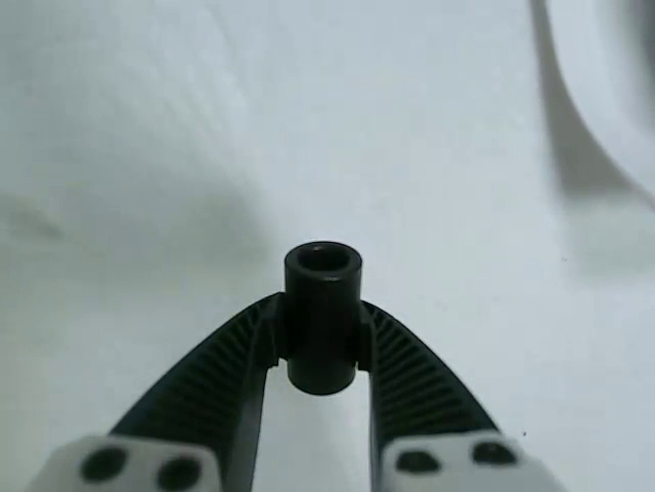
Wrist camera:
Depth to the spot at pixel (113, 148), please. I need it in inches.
6.2 inches
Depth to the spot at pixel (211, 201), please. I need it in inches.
6.4 inches
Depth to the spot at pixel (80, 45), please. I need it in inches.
5.8 inches
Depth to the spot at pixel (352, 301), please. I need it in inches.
4.7 inches
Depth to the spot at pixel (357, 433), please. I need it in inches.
7.4 inches
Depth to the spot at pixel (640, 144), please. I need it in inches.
5.7 inches
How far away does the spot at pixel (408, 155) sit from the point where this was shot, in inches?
6.2 inches
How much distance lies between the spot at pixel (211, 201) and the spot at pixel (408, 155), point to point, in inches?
2.8 inches
